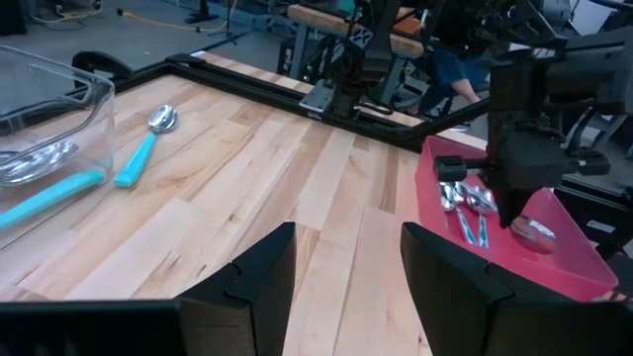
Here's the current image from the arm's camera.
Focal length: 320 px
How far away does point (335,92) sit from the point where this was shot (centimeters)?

61.4 cm.

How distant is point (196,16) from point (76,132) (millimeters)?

4659 mm.

